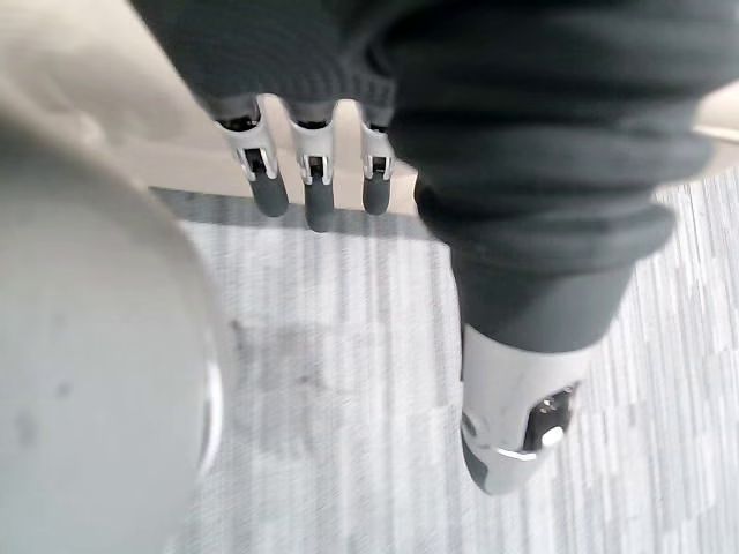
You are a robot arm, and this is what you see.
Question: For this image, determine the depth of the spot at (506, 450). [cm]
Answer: 8.8 cm from the camera.

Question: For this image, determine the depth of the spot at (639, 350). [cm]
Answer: 97.1 cm from the camera.

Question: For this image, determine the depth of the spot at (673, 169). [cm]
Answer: 4.5 cm from the camera.

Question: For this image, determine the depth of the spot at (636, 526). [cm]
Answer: 89.4 cm from the camera.

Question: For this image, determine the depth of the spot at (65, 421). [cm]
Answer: 13.7 cm from the camera.

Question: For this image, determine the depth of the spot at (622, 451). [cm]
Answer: 90.1 cm from the camera.

